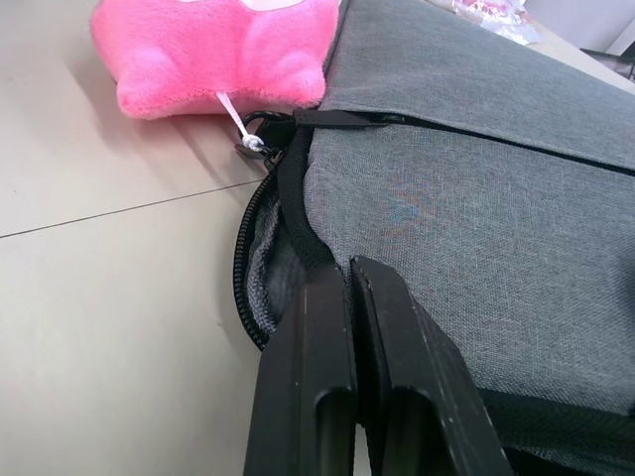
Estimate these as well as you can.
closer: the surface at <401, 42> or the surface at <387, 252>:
the surface at <387, 252>
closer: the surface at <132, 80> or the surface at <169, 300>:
the surface at <169, 300>
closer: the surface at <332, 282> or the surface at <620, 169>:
the surface at <332, 282>
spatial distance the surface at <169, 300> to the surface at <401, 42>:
16.4 centimetres
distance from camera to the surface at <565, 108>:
17.0 centimetres
